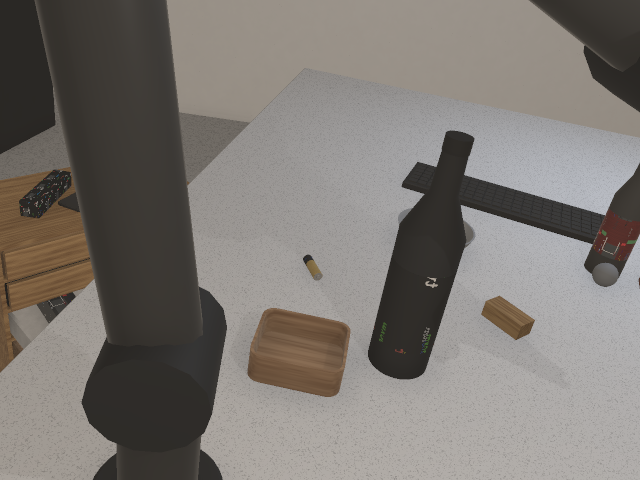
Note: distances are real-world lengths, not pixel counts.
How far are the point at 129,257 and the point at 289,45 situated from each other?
3100mm

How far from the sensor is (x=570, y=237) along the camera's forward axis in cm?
115.8

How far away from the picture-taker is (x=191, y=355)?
0.413 metres

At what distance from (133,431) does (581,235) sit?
37.97 inches

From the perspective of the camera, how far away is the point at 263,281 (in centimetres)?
87.8

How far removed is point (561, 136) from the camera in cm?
171.5

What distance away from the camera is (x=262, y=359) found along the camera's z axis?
684mm

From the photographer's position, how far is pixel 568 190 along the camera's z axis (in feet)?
4.487

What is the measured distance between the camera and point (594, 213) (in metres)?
1.234

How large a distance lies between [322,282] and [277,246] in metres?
0.112

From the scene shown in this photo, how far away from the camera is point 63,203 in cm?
152.4

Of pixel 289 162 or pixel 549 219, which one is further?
pixel 289 162

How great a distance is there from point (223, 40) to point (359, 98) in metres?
1.788

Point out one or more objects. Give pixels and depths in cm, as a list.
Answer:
- keyboard [515,205]: 120.8 cm
- ball [605,274]: 99.3 cm

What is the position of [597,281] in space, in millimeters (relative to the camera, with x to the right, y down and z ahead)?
(457, 68, 1005)

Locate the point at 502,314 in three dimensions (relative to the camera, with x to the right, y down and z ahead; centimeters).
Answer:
(25.7, 10.5, 85.8)

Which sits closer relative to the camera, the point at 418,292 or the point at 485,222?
the point at 418,292
